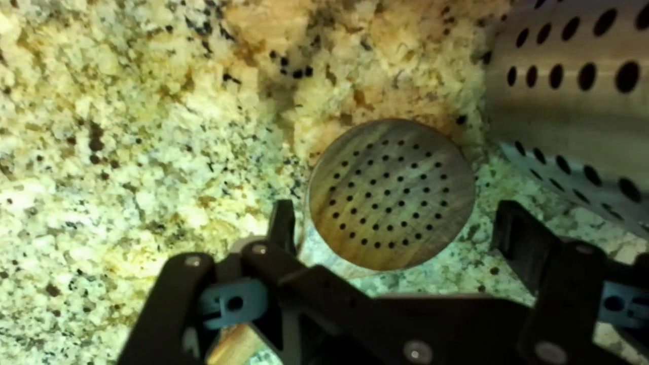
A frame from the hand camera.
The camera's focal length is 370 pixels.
Which has more distance from the camera: the spot at (257, 185) or the spot at (275, 272)?
(A) the spot at (275, 272)
(B) the spot at (257, 185)
(B)

Which has more distance from the camera: the spot at (515, 100) or the spot at (78, 341)?
(A) the spot at (78, 341)
(B) the spot at (515, 100)
(A)

Say the depth of the spot at (254, 125).
(A) 18.7 inches
(B) 7.4 inches
(C) 11.8 inches
(D) 4.7 inches
(B)

need distance the spot at (416, 30) to the spot at (78, 341)
(A) 22.3 inches
(B) 2.2 inches
(C) 10.2 inches
(D) 4.7 inches
(C)

Depth estimate for the spot at (416, 30), please.
(A) 22.9 inches
(B) 12.6 inches
(C) 3.8 inches
(D) 6.9 inches
(D)

Compute the depth of the spot at (202, 202) in camera coordinates.
(A) 4.1 inches
(B) 7.9 inches
(B)

